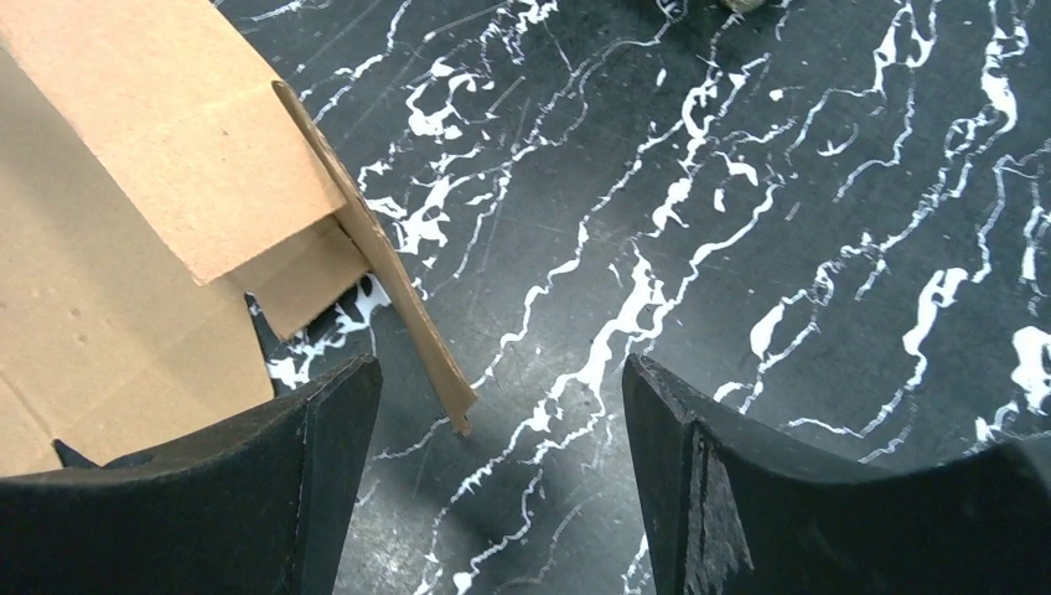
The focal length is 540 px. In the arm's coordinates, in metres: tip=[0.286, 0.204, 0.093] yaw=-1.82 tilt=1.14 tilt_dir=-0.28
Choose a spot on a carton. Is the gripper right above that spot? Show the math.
Carton: at (184, 203)
Spot straight below the gripper: (495, 394)
Gap right in the picture ≈ -0.081 m
Gap up in the picture ≈ 0.039 m
Picture right, in the arm's axes = (cos(yaw), sin(yaw)) = (cos(-1.82), sin(-1.82)) = (-0.247, -0.969)
Picture up, in the arm's axes = (-sin(yaw), cos(yaw)) = (0.969, -0.247)
Move = gap right × picture right + gap up × picture up = -0.081 × (-0.247, -0.969) + 0.039 × (0.969, -0.247) = (0.058, 0.069) m
Target = tip + move = (0.286, 0.204) + (0.058, 0.069) = (0.344, 0.273) m
Length of the move = √(0.058² + 0.069²) = 0.090 m
Lined up (within 0.02 m)? 0.090 ≥ 0.02, so no
